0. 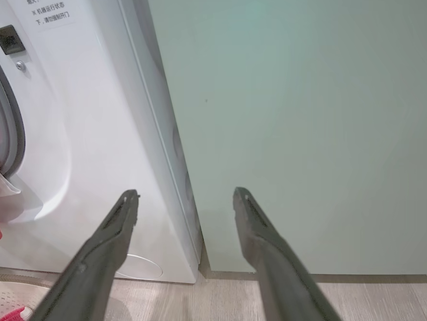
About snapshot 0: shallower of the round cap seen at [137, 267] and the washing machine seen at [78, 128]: The washing machine
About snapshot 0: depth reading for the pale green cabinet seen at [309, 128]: 22cm
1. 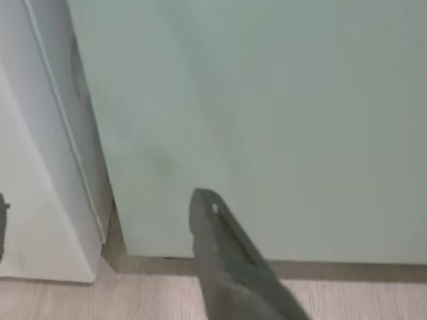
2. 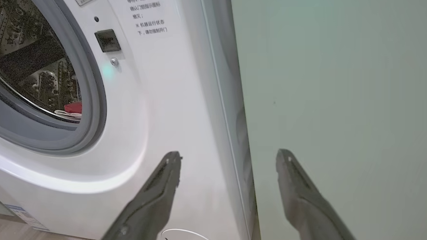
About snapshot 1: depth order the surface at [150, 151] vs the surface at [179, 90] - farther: The surface at [150, 151]
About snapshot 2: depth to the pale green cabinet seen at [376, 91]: 20cm
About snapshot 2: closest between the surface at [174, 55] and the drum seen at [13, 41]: The surface at [174, 55]
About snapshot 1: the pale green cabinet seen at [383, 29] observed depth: 19cm
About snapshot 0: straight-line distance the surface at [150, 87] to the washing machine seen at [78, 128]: 8cm
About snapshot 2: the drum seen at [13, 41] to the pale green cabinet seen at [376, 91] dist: 70cm
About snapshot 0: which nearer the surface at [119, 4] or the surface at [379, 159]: The surface at [119, 4]
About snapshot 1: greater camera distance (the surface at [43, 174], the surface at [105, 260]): The surface at [105, 260]
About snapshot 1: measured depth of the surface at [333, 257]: 37cm
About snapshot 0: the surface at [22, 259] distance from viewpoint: 46cm
